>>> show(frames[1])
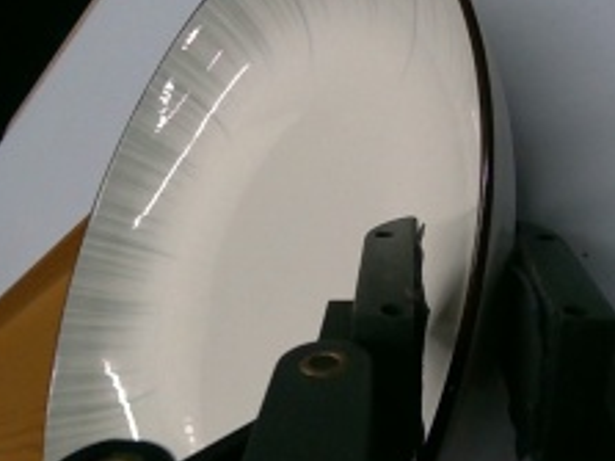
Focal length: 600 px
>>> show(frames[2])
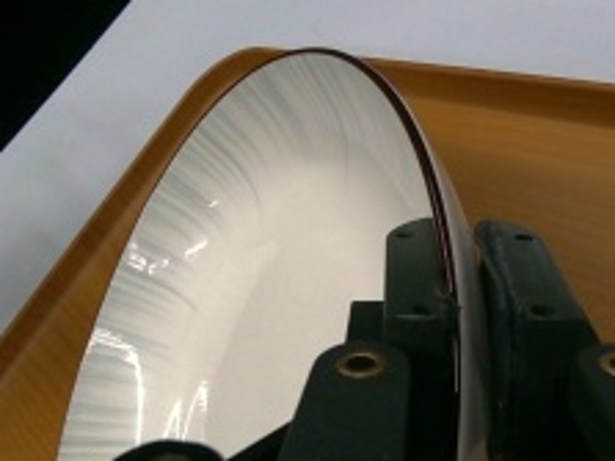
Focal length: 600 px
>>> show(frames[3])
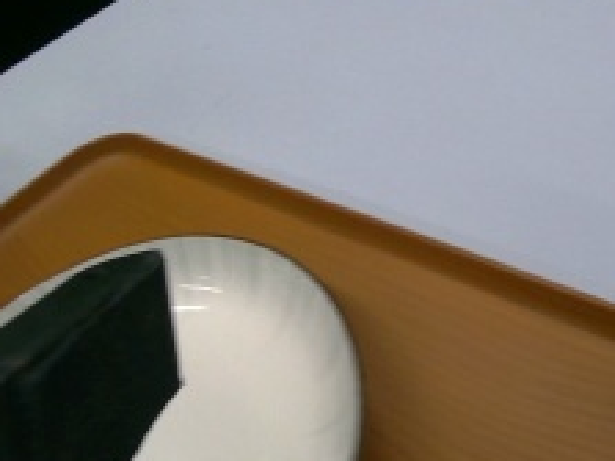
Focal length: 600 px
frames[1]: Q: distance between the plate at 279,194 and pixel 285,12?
roughly 2.2 in
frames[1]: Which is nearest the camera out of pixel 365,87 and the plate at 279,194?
pixel 365,87
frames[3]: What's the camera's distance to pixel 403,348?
roughly 8.7 in
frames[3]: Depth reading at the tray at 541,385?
roughly 7.5 in
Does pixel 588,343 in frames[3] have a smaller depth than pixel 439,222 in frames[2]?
nope
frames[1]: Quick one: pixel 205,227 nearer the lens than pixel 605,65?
nope
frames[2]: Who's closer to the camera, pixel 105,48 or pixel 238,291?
pixel 238,291
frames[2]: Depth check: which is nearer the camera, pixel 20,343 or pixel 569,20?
pixel 569,20
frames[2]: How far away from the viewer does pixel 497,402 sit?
roughly 3.1 in
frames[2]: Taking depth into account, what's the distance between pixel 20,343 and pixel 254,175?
roughly 6.9 in
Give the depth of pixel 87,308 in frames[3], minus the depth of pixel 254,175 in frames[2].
-4.5 in
